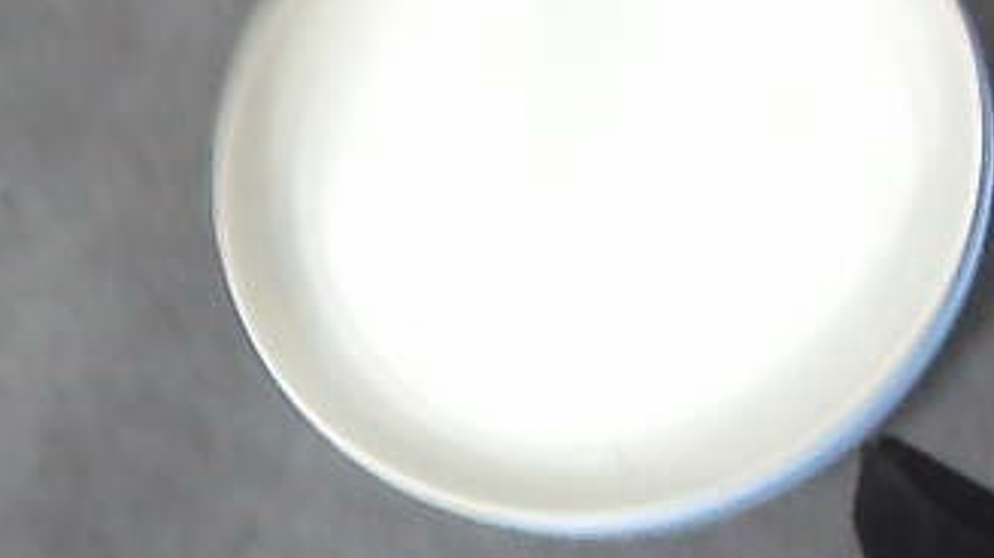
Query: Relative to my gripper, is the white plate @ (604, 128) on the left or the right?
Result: right
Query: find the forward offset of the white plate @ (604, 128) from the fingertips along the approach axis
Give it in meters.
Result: 0.260 meters
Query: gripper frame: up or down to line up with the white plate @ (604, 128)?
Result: down
